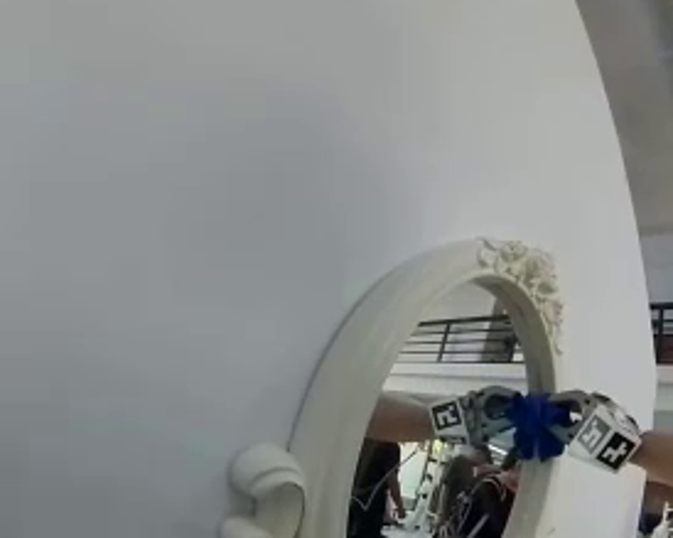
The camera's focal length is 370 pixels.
* **distance from camera to the spot at pixel (657, 214):** 440 cm
* **farthest of the spot at pixel (327, 327) and the spot at pixel (180, 467):** the spot at pixel (327, 327)
* **the spot at pixel (234, 232) depth estimate:** 34 cm
* **camera-to-spot at pixel (222, 173) distance:** 35 cm
* **the spot at pixel (607, 359) range from camera:** 89 cm
* **the spot at pixel (659, 116) z-depth:** 378 cm
